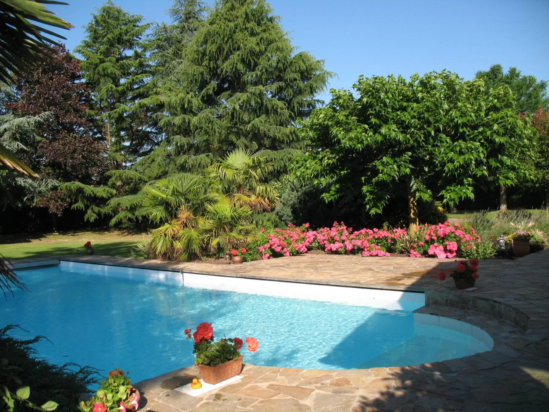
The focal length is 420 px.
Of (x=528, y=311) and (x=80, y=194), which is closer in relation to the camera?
(x=528, y=311)

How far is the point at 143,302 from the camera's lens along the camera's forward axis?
10125mm

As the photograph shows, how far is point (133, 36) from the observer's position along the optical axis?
27.9 metres

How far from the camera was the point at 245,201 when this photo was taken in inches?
548

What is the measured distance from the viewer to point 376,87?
11922 millimetres

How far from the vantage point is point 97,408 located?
118 inches

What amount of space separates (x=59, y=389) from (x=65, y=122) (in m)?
24.5

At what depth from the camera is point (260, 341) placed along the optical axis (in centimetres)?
714

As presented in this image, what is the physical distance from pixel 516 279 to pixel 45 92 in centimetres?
2503

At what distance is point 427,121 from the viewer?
458 inches

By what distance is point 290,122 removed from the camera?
22.7 meters

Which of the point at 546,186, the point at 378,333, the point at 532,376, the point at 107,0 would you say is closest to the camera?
the point at 532,376

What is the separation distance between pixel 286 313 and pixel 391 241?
220 inches

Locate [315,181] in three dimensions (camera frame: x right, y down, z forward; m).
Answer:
(1.28, -0.77, 13.17)

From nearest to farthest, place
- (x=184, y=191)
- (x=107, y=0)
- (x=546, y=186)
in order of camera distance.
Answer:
(x=184, y=191) → (x=546, y=186) → (x=107, y=0)

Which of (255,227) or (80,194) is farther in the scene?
(80,194)

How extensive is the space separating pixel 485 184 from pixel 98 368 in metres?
12.0

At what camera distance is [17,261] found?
14.8m

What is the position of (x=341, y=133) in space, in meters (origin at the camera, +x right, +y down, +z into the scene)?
(1.90, -2.05, 11.89)

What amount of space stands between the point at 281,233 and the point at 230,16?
14.1 meters

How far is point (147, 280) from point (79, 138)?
15769mm

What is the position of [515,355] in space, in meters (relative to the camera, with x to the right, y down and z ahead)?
(2.62, 1.62, 4.52)

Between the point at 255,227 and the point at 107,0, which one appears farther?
the point at 107,0
